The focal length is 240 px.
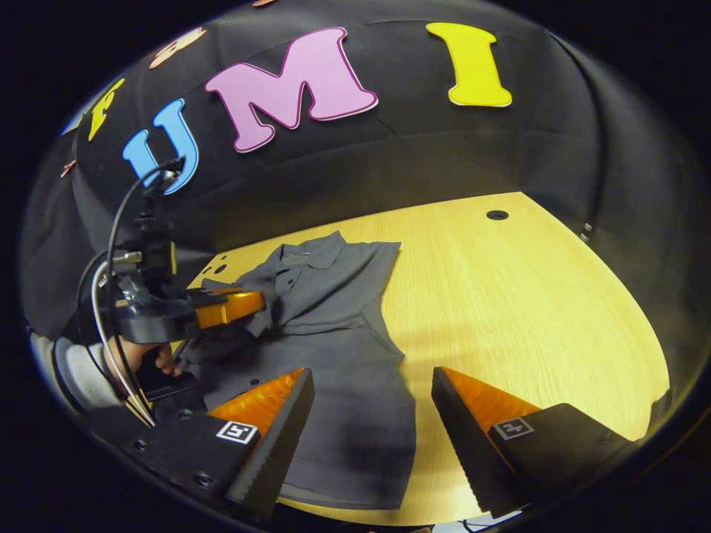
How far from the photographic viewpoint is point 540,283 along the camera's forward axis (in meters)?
0.280

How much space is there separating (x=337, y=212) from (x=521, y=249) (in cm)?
49.2

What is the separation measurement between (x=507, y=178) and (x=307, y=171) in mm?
546

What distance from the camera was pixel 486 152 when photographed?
47.3cm

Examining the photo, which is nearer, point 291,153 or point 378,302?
point 378,302

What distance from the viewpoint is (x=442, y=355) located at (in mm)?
251

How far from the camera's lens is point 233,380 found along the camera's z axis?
0.289m

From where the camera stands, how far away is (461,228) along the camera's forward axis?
0.483 m

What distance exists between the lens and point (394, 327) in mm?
313

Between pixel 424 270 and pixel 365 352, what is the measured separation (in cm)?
19.9

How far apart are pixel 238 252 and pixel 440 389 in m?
0.825

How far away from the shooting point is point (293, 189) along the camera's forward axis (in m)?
0.600

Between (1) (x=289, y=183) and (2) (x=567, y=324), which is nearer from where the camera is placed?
(2) (x=567, y=324)

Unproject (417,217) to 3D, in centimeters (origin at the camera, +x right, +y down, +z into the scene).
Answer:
(15.8, -14.5, 58.8)

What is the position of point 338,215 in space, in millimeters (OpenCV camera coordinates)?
(-52, -170, 679)

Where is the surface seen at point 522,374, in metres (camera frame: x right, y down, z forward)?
(0.181, 0.133, 0.187)

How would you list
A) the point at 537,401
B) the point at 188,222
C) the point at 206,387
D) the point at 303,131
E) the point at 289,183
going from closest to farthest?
the point at 537,401 → the point at 206,387 → the point at 303,131 → the point at 289,183 → the point at 188,222

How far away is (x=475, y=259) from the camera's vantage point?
38.0cm

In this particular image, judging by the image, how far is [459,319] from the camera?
0.943 ft

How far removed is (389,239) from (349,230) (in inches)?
5.72

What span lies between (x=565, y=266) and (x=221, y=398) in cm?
59.7

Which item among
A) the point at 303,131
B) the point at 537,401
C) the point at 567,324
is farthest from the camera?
the point at 303,131
